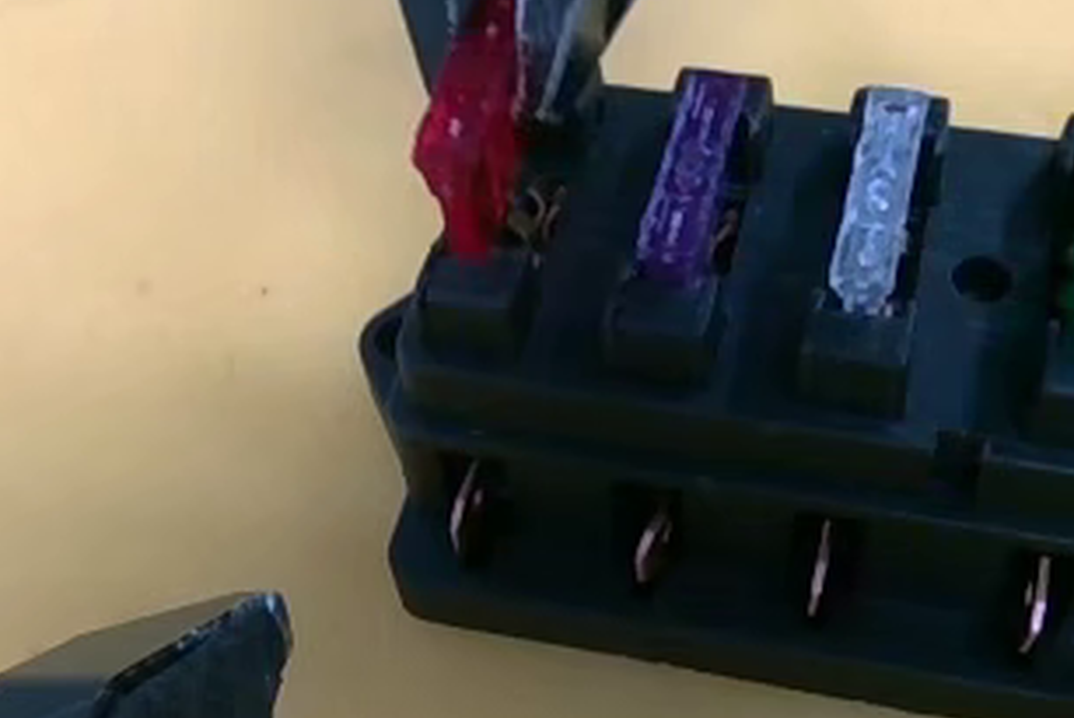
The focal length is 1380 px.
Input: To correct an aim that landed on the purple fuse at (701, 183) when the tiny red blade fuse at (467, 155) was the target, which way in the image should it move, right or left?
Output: left
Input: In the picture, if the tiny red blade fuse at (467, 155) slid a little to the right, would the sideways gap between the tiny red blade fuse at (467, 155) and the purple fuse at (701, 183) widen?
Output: no
